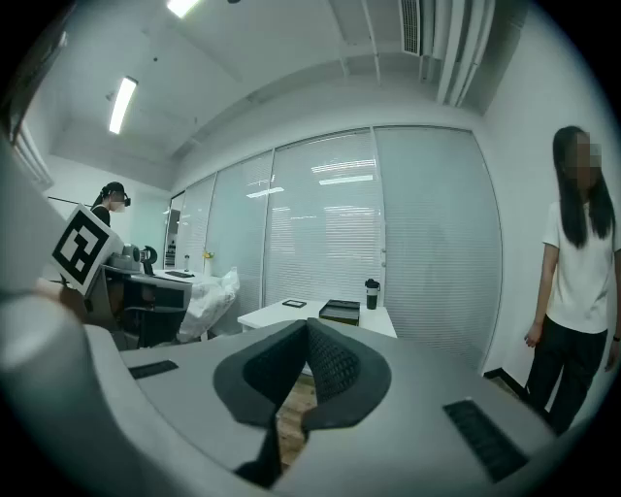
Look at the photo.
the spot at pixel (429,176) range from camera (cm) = 92.4
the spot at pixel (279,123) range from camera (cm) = 156.6
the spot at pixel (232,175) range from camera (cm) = 175.8
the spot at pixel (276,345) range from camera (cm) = 6.5
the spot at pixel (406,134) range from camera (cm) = 100.9
